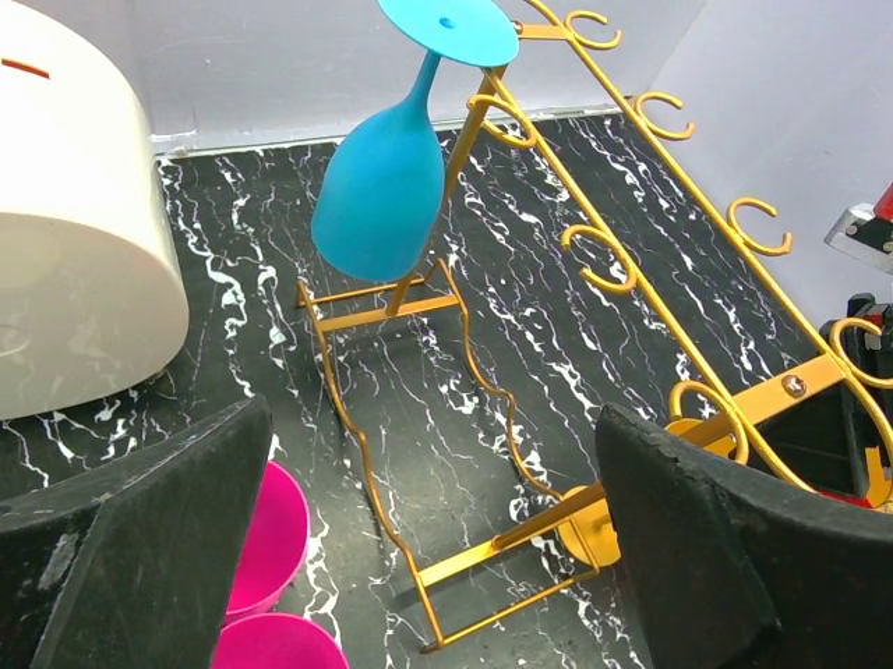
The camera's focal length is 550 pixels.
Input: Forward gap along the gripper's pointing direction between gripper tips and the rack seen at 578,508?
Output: 5.7 centimeters
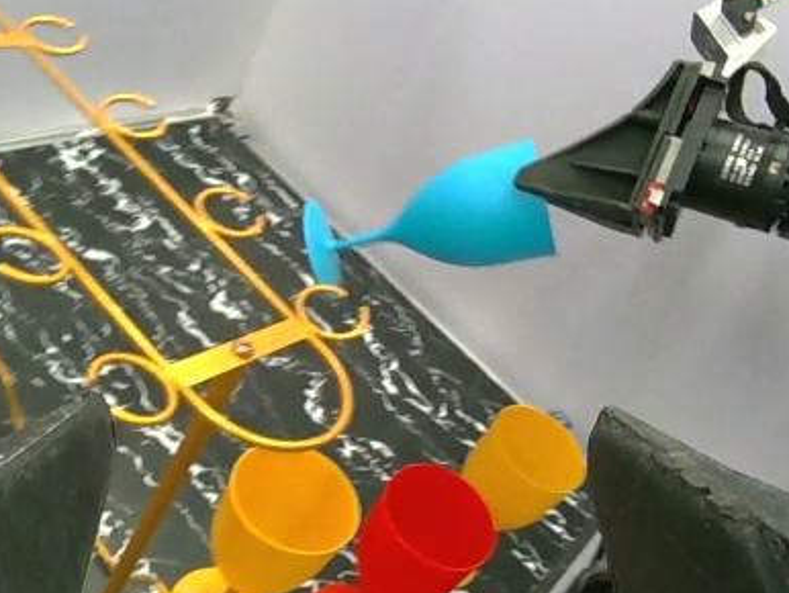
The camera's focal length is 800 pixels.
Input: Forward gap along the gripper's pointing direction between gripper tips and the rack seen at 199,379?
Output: 9.5 centimeters
